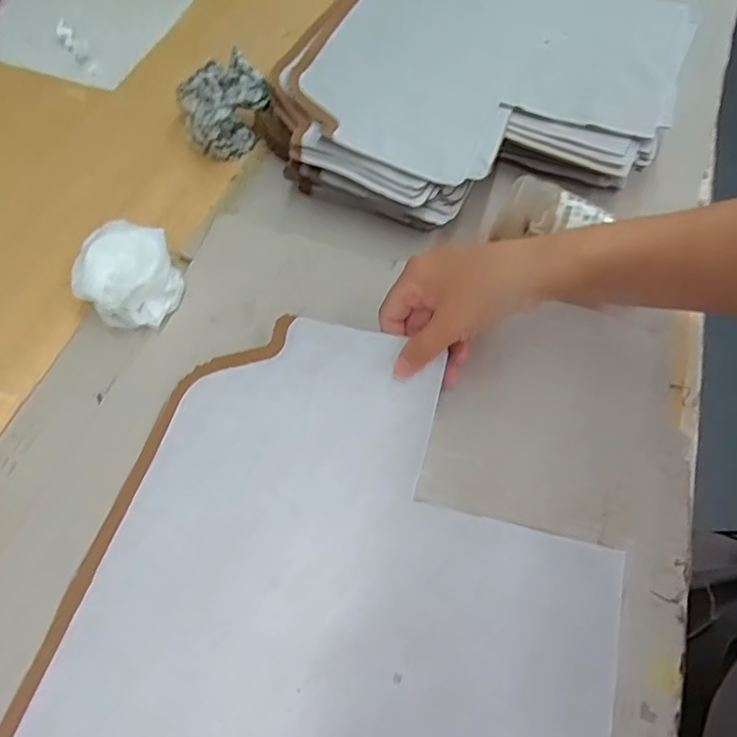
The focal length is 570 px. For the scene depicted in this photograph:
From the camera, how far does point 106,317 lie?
43.2cm

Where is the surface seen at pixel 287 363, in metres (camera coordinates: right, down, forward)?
(-0.058, -0.004, 0.405)

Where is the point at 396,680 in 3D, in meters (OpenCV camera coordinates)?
(0.016, 0.176, 0.320)

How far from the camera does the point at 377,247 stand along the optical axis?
470mm

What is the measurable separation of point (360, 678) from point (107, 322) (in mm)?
307

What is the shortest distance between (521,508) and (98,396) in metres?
0.307

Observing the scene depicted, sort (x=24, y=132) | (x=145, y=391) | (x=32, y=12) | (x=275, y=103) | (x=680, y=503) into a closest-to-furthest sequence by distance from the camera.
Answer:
(x=680, y=503), (x=145, y=391), (x=275, y=103), (x=24, y=132), (x=32, y=12)

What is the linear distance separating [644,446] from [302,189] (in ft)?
1.121

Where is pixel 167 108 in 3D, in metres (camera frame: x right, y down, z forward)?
(-0.197, -0.255, 0.557)

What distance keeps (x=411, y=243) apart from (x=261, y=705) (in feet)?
1.115

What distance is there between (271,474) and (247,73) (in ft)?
1.193

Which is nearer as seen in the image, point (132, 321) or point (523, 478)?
point (523, 478)

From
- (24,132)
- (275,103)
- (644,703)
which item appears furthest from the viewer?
(24,132)

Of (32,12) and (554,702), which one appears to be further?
(32,12)

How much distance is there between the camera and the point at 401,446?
0.383m

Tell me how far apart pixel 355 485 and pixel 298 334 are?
0.374 ft

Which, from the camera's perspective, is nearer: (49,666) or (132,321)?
(49,666)

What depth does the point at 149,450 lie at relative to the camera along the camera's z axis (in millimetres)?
390

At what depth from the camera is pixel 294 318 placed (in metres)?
0.410

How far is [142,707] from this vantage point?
31.2cm

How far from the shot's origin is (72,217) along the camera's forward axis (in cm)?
49.4

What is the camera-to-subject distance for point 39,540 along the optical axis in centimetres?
37.8

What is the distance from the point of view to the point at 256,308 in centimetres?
44.9
